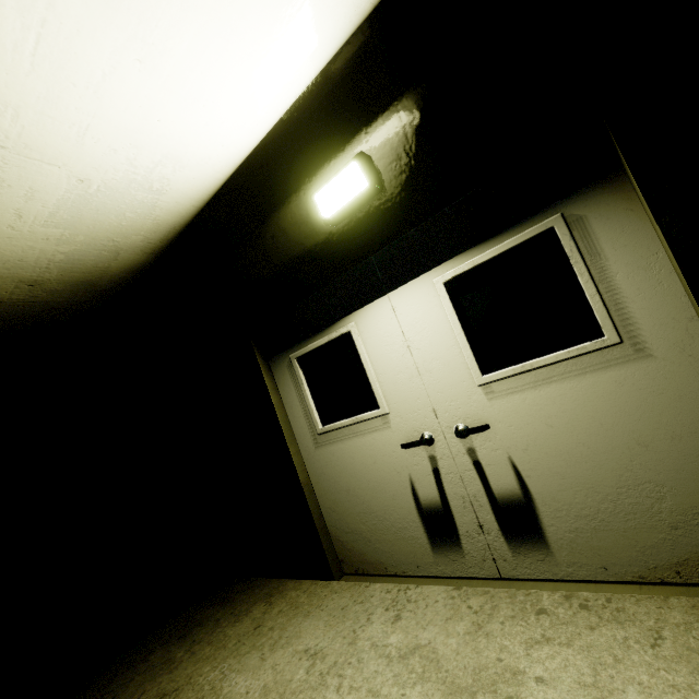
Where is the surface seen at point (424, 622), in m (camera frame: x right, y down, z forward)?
(0.49, 1.78, 2.28)

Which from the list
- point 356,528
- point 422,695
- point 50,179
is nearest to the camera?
point 422,695

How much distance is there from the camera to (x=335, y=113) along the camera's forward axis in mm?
2547

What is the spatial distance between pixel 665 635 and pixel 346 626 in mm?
1865

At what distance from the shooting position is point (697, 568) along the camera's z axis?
5.98 feet

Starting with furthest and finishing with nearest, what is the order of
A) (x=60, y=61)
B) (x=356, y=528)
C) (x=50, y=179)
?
(x=356, y=528) → (x=50, y=179) → (x=60, y=61)

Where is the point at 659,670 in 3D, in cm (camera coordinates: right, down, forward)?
(132, 137, 149)

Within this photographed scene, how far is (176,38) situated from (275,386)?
259 centimetres

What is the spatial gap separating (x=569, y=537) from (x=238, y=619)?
2876 mm

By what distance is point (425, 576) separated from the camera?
2.77 meters

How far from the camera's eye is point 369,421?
2.89 meters

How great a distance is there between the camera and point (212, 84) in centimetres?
201

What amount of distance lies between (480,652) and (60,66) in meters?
3.65

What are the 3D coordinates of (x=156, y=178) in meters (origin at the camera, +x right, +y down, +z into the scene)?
(-1.39, -1.23, 2.52)

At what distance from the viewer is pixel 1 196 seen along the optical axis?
7.21 ft

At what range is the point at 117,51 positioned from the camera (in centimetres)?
168

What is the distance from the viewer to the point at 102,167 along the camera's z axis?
89.3 inches

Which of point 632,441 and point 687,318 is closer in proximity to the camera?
point 687,318

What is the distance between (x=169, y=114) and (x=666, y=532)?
366cm

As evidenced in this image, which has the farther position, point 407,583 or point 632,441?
point 407,583

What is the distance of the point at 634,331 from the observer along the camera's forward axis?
1848 mm

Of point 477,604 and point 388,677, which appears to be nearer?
point 388,677

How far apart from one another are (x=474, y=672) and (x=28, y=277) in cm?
433
